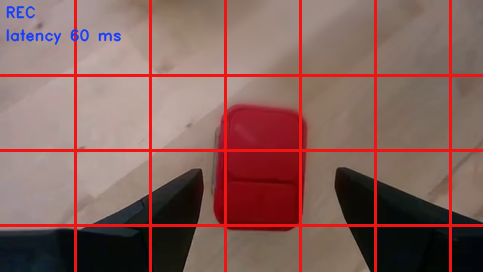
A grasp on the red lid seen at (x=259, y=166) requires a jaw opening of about 4.7 cm.
